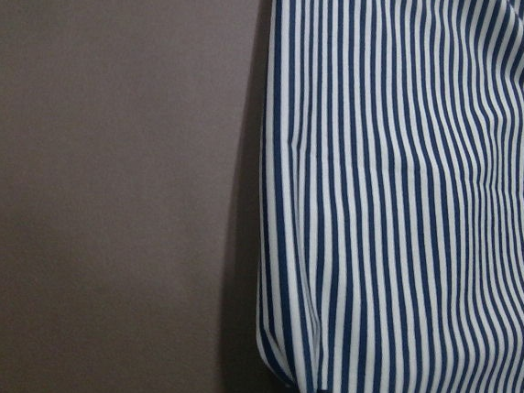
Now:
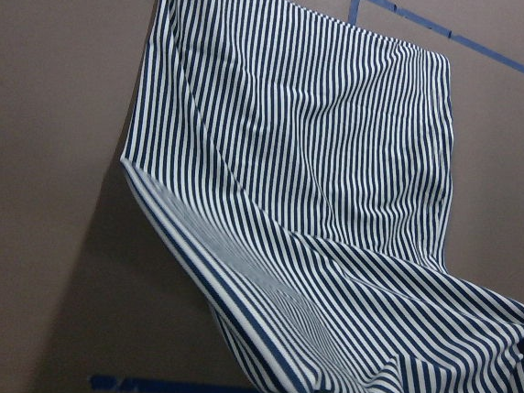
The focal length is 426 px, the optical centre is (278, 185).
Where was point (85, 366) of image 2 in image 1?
out of view
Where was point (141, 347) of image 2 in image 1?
out of view
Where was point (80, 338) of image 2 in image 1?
out of view
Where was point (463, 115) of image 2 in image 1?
out of view
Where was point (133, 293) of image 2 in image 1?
out of view
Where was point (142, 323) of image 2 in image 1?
out of view
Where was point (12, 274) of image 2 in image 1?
out of view
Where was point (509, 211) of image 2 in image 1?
out of view
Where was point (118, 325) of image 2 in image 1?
out of view
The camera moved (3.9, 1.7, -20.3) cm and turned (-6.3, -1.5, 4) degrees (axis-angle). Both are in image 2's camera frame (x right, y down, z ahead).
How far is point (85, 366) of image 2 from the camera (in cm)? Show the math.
Match in image 1: out of view, so can't triangulate
Depth by eye ≈ 31.8 cm
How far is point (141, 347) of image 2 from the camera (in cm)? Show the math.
Match in image 1: out of view, so can't triangulate
Depth by eye ≈ 33.4 cm
